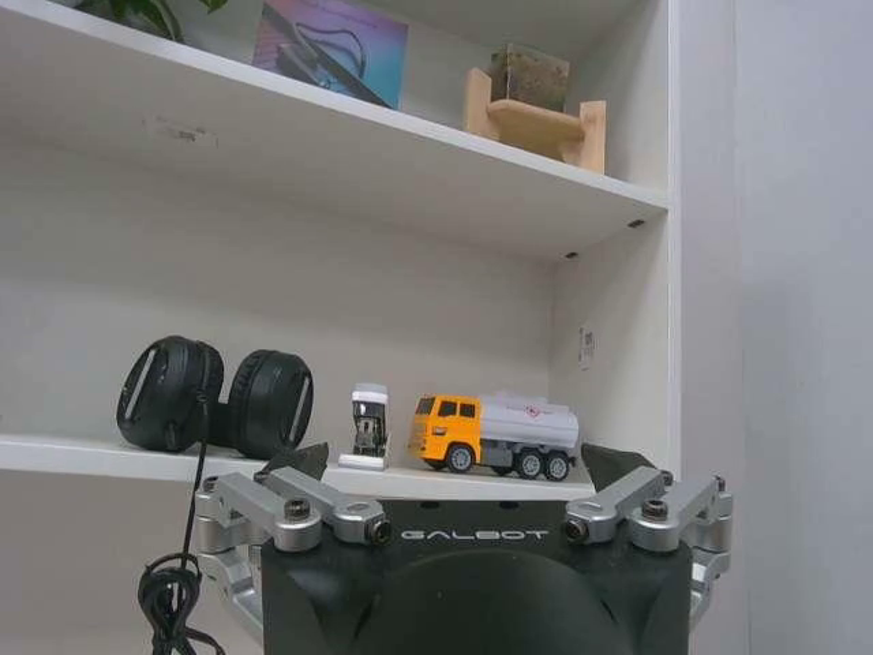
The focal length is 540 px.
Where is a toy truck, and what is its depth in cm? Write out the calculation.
Location: (505, 433)
Edges: (412, 428), (578, 442)
Span in the image = sqrt((578 - 412)^2 + (442 - 428)^2) = 167 px
Real span ≈ 19.9 cm
Distance from the camera = focal length * real span / span in the image = 540 * 19.9 / 167 = 64.3 cm
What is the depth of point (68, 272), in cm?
60.1
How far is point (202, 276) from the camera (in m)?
0.650
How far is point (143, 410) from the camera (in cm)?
42.2
